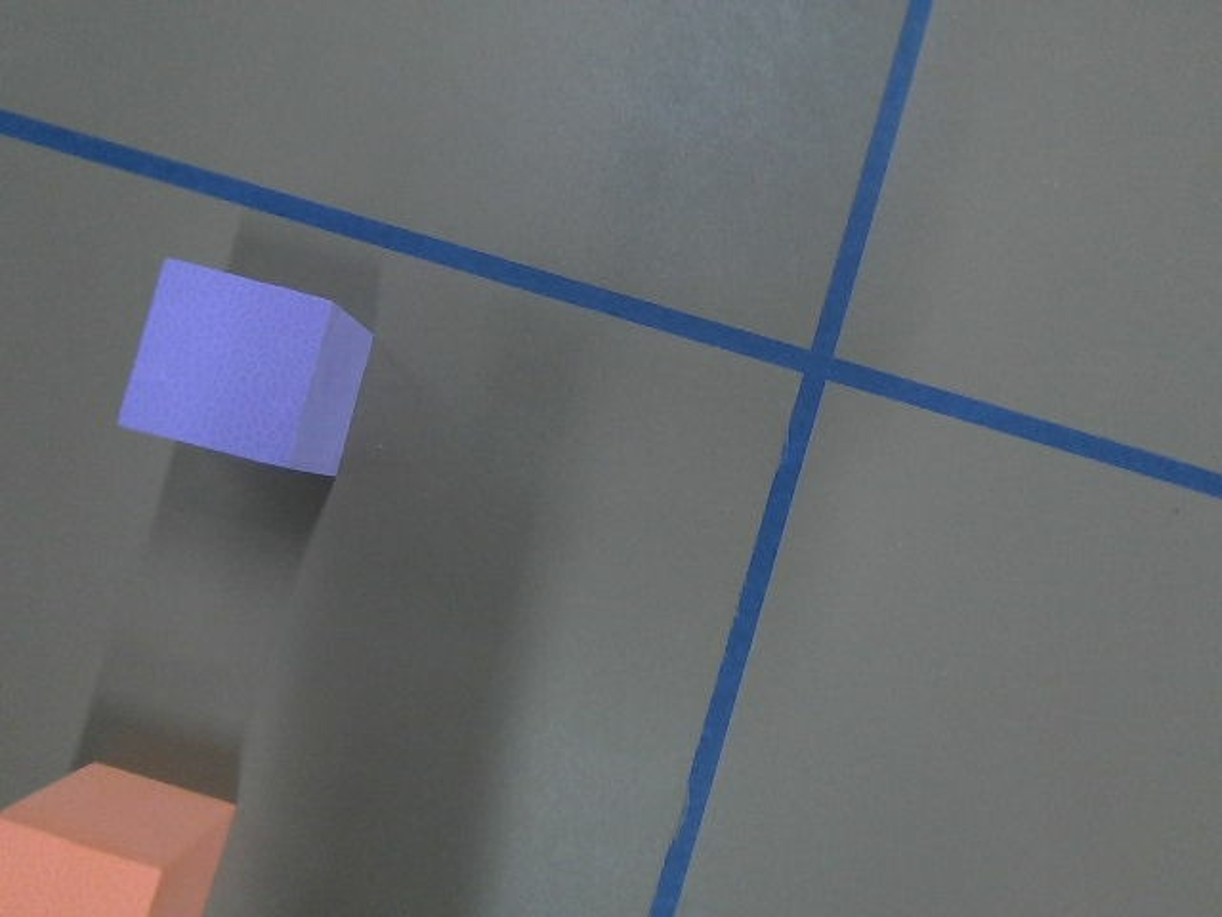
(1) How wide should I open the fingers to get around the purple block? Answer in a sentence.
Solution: Measured across, the purple block comes to 79 millimetres.
